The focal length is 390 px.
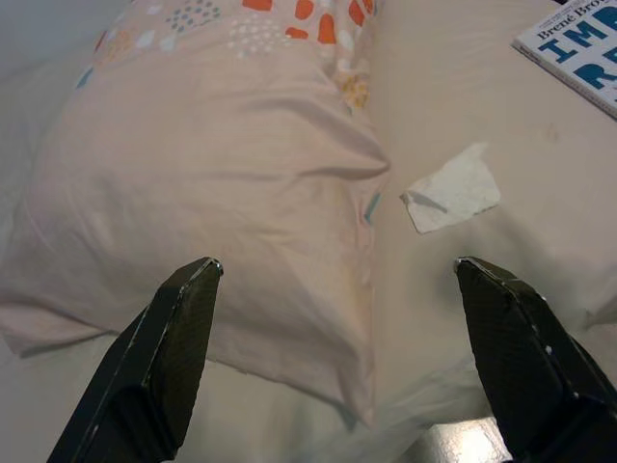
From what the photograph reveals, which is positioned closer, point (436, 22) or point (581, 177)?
point (581, 177)

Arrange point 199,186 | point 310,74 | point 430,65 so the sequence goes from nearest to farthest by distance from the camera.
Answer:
point 199,186 < point 310,74 < point 430,65

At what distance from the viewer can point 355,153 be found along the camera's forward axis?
0.32 metres

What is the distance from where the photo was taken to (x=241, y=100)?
32.4 cm

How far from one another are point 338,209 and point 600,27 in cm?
43.1

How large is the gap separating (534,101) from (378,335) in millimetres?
334

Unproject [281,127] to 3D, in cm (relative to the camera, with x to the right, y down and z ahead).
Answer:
(-2.5, -8.1, 31.2)

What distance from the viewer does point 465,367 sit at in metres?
0.34

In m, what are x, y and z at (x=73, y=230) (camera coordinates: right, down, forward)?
(-0.202, 0.000, 0.332)

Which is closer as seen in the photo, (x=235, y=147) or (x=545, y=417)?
(x=545, y=417)

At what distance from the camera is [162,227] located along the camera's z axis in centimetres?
30.0

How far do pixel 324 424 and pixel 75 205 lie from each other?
0.906ft

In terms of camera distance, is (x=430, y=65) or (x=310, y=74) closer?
(x=310, y=74)

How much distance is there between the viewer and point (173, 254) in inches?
11.78

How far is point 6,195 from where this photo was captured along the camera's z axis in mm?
565

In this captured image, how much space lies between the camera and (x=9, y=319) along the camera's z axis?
388 mm

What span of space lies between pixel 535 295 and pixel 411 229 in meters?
0.32

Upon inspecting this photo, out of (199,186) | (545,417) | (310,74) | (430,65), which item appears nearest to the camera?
(545,417)

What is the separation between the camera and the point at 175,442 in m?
0.08

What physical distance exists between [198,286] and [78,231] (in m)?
0.29

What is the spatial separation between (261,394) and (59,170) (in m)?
0.26

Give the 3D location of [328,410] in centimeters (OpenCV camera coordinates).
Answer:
(1.3, 15.0, 32.7)

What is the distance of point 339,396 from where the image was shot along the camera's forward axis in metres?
0.31
